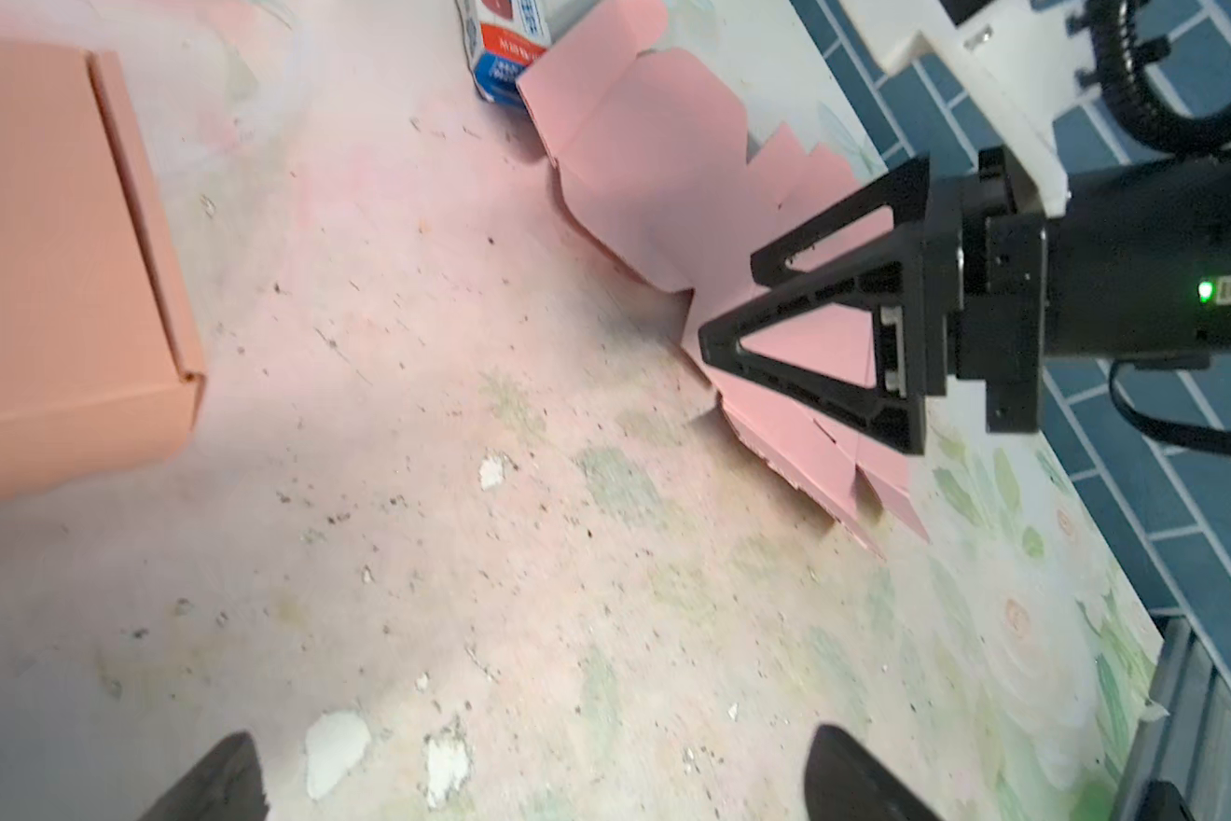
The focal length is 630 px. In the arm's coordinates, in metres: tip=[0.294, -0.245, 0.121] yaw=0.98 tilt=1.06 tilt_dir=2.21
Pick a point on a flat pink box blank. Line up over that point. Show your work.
Flat pink box blank: pixel (665, 172)
Spot straight below the gripper: (313, 766)
Error right in the picture ≈ 0.170 m
Error up in the picture ≈ 0.305 m
Picture right, in the arm's axes = (cos(yaw), sin(yaw)) = (cos(0.98), sin(0.98)) = (0.557, 0.830)
Picture up, in the arm's axes = (-sin(yaw), cos(yaw)) = (-0.830, 0.557)
Move = error right × picture right + error up × picture up = 0.170 × (0.557, 0.830) + 0.305 × (-0.830, 0.557) = (-0.158, 0.311) m
New position = tip + move = (0.294, -0.245) + (-0.158, 0.311) = (0.136, 0.066) m
Length of the move = √((-0.158)² + 0.311²) = 0.349 m
Lined up to begin with (within 0.02 m)? 0.349 ≥ 0.02, so no
